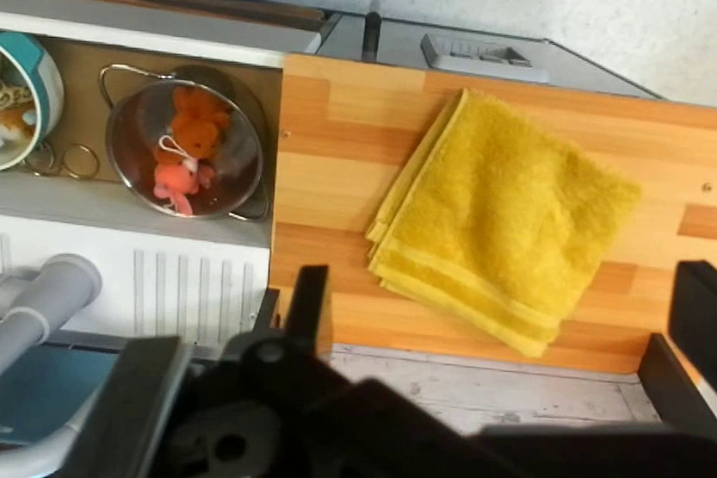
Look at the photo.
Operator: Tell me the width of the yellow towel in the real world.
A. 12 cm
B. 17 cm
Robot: B.
